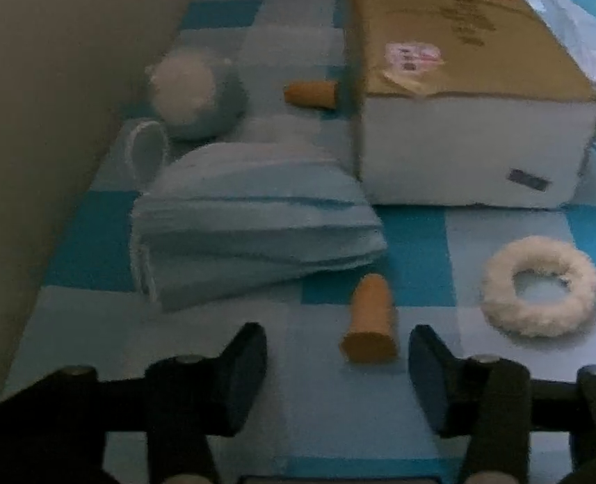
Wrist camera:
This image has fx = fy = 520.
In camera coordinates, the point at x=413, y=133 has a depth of 7.1 in.
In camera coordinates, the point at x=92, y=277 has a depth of 7.6 in.
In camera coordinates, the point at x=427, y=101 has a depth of 6.7 in.
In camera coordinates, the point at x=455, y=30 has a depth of 7.6 in.
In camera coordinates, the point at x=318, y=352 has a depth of 6.6 in.
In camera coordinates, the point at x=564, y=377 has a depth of 6.0 in.
